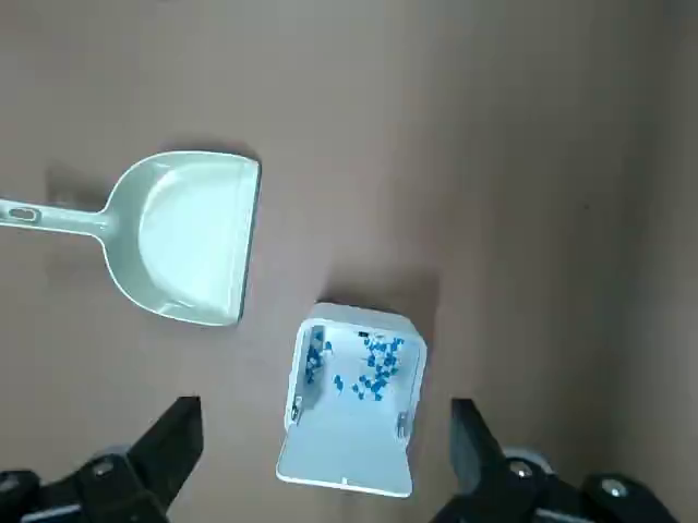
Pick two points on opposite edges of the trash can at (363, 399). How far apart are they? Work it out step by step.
Physical span ≈ 14.9 cm
Endpoints: (288, 389), (416, 407)
Span in the image = √((416 - 288)² + (407 - 389)²) = 129 px
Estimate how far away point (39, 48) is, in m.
0.56
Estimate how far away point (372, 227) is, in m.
0.58
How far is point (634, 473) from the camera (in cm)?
61.8
